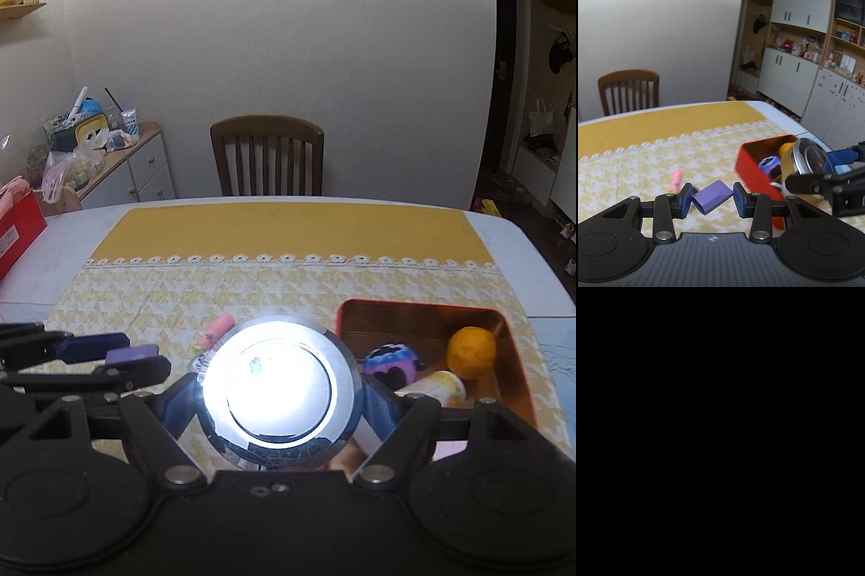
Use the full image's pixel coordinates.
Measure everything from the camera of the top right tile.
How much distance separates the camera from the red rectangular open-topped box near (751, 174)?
That's 31.3 cm.
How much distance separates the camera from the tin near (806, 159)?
That's 14.3 cm.
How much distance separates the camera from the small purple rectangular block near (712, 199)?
That's 13.9 cm.
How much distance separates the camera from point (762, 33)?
That's 255.0 cm.
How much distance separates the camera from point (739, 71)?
That's 301.4 cm.
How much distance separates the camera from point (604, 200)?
That's 24.3 cm.
